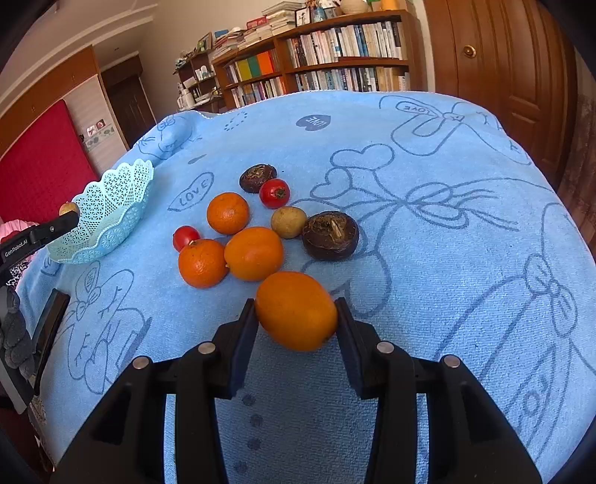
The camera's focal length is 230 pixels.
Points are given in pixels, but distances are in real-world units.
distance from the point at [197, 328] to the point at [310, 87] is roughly 1503 millimetres
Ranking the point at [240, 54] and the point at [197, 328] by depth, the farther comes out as the point at [240, 54].
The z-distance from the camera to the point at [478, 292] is 112 millimetres.
